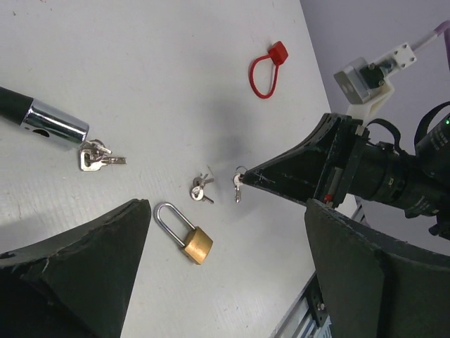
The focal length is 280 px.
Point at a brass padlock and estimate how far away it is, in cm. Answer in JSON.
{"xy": [195, 246], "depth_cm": 27.8}
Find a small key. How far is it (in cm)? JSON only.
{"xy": [86, 154], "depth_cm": 22.1}
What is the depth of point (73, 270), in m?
0.079
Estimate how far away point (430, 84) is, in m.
0.596
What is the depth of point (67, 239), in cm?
8.9
